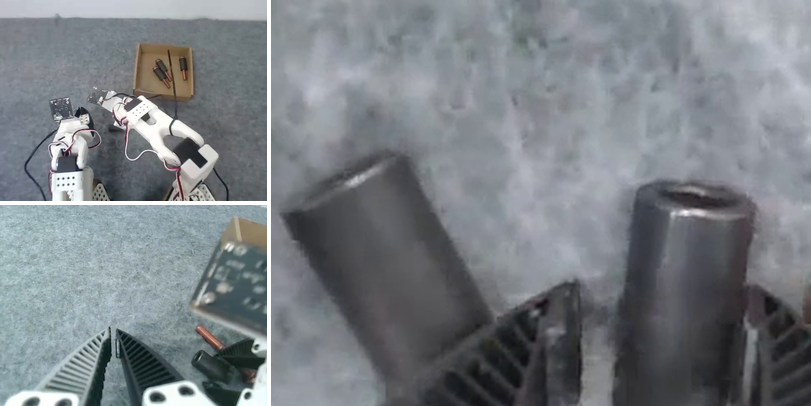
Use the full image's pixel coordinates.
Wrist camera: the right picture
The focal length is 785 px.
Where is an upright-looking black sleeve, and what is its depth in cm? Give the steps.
Location: (683, 298)
Opposite edges: (619, 300), (743, 311)
Span in pixels = √((743 − 619)² + (311 − 300)²) = 124 px
Real span ≈ 2.0 cm
Distance from the camera = focal length × real span ÷ span in pixels = 785 × 2.0 ÷ 124 = 12.7 cm
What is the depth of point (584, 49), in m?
0.124
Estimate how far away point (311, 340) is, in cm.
12.6
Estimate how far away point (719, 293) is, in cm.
12.2
